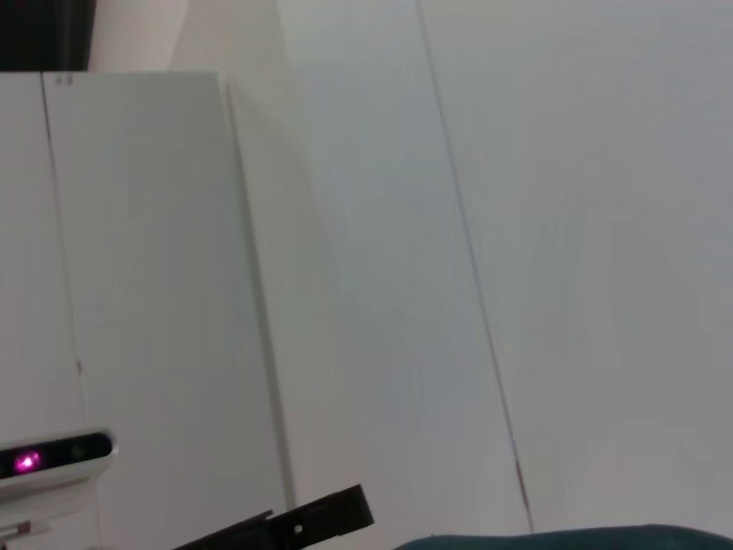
Of the spot at pixel (586, 435) and the spot at pixel (206, 519), the one in front from the camera's view is the spot at pixel (586, 435).
Relative to the camera, the spot at pixel (485, 177) sits at a depth of 67.3 cm.
The spot at pixel (485, 177) and the spot at pixel (246, 189) are 65.6 cm apart.
